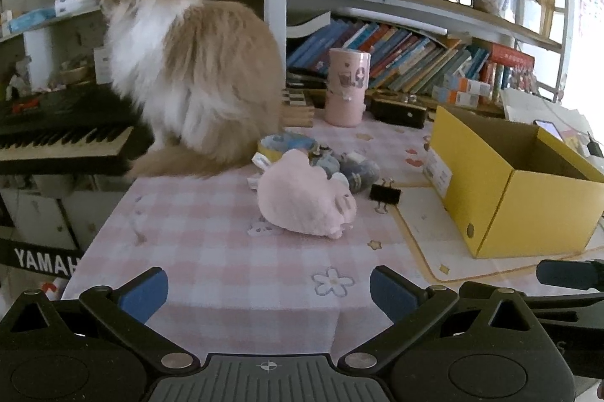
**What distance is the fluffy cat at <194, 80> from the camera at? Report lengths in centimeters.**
The z-distance from the camera to the fluffy cat at <194, 80> is 40.5 cm.

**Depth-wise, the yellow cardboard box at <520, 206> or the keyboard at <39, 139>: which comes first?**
Of the yellow cardboard box at <520, 206> and the keyboard at <39, 139>, the one in front from the camera's view is the yellow cardboard box.

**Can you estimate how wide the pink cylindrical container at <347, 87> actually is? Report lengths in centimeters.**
The pink cylindrical container at <347, 87> has a width of 8.3 cm.

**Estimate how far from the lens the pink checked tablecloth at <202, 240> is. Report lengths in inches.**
Measured from the camera, the pink checked tablecloth at <202, 240> is 13.1 in away.

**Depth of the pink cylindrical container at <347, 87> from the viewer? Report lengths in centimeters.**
The distance from the camera to the pink cylindrical container at <347, 87> is 59.9 cm.

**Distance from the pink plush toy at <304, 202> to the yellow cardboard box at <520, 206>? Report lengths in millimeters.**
The 3D distance between the yellow cardboard box at <520, 206> and the pink plush toy at <304, 202> comes to 240 mm.

